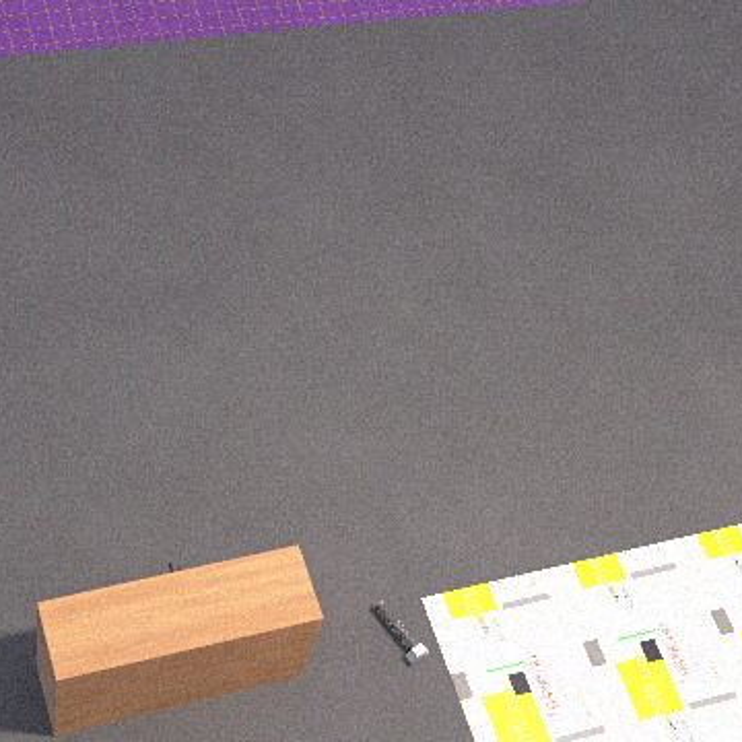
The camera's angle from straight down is 34°.
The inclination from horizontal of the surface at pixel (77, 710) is 90°.
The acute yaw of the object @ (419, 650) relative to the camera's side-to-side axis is 51°.
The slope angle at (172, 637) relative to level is 0°.
